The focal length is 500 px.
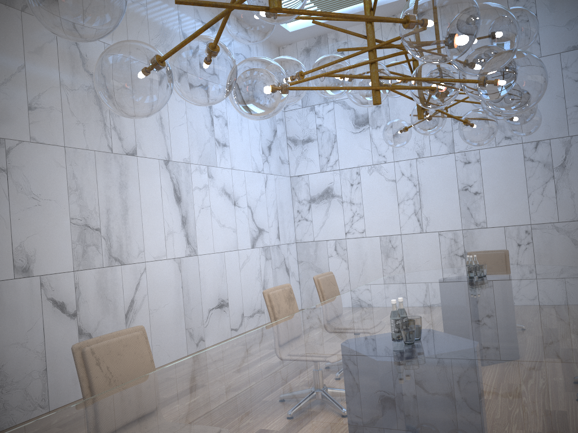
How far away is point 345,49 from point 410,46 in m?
0.98

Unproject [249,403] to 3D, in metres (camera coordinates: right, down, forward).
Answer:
(-0.14, 0.68, 1.81)

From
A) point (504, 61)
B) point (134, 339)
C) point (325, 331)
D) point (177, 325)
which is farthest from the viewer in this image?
point (177, 325)

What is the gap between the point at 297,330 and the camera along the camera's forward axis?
10.2 ft

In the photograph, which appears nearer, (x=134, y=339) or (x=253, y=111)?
(x=253, y=111)

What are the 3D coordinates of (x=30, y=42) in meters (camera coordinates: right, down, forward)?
(-2.47, -1.67, 4.77)

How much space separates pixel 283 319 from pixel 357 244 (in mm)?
5500

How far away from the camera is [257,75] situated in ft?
7.07

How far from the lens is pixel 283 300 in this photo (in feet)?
13.9

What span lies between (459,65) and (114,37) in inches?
190

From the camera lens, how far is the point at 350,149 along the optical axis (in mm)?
8914

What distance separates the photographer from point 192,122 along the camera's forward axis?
22.7 feet

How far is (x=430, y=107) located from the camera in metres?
2.82

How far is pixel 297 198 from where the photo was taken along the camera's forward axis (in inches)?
370

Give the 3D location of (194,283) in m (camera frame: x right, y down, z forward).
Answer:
(-1.25, 0.89, 6.63)

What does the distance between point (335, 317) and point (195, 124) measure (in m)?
4.35

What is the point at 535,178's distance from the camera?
7.58m

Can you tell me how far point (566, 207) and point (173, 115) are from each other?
5.81m

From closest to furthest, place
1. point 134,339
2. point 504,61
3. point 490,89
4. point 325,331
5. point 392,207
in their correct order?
point 504,61, point 490,89, point 134,339, point 325,331, point 392,207

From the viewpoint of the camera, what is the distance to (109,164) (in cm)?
552

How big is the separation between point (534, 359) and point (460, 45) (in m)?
1.29

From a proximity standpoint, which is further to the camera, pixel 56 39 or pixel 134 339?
pixel 56 39

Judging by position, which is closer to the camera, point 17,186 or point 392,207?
point 17,186
